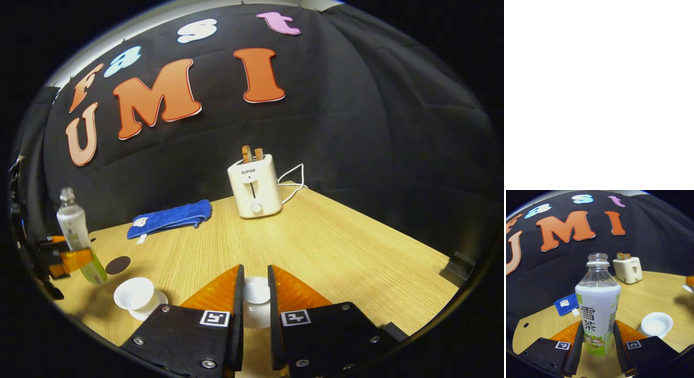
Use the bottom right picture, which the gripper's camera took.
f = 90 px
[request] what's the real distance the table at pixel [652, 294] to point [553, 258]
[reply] ~56 centimeters
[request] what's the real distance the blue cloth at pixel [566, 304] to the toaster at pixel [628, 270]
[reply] ~41 centimeters
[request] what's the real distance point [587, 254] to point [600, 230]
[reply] ~22 centimeters
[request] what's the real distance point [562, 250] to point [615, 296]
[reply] ~47 centimeters
